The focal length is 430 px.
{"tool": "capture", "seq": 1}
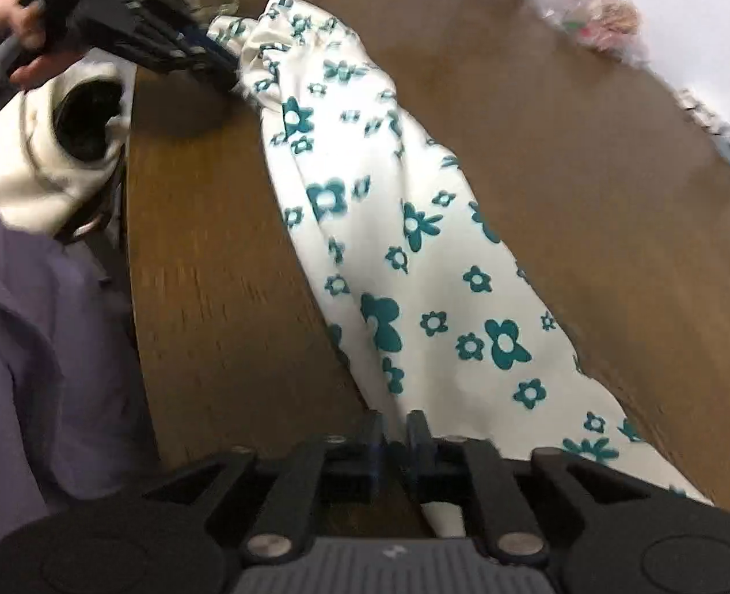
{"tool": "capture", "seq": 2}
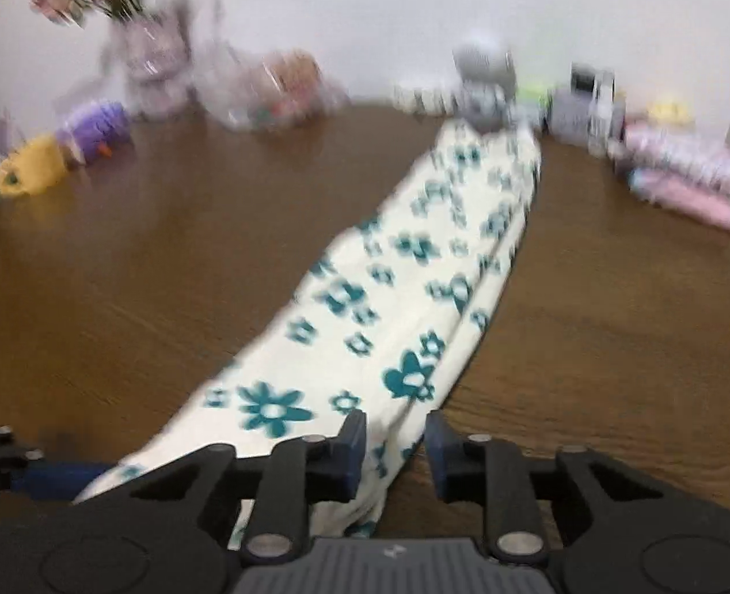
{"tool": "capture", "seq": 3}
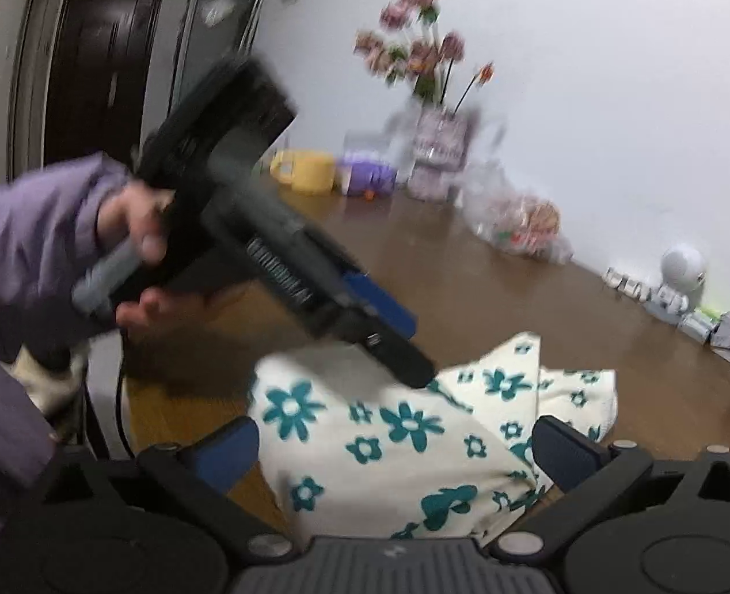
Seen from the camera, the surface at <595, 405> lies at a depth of 282 mm.
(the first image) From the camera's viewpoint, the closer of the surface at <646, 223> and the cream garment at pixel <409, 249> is the cream garment at pixel <409, 249>.
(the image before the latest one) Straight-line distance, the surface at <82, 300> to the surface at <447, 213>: 324 mm.
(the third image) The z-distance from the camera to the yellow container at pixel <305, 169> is 945 mm.
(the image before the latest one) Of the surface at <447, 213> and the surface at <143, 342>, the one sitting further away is the surface at <447, 213>.
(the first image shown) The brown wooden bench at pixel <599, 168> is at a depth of 346 mm.
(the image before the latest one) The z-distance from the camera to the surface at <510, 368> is 235 mm.
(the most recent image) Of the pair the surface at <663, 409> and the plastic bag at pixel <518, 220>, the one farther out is the plastic bag at pixel <518, 220>.
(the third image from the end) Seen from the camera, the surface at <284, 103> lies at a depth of 288 mm.
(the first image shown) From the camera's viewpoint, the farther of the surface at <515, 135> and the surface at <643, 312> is the surface at <515, 135>.
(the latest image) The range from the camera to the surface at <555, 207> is 881 mm.
